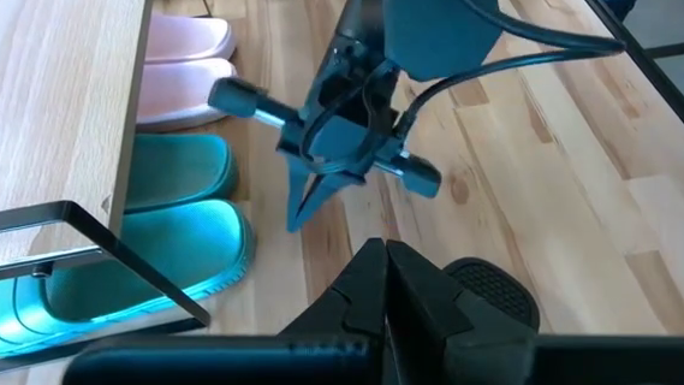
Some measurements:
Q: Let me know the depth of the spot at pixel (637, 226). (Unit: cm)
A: approximately 33.4 cm
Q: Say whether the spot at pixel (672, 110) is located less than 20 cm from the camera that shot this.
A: no
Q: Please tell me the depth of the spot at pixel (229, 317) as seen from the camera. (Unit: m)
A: approximately 0.319 m
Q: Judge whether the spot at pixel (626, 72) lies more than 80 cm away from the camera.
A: no
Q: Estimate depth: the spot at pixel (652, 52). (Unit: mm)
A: approximately 1644 mm
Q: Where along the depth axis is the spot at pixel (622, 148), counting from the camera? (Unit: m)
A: approximately 0.376 m
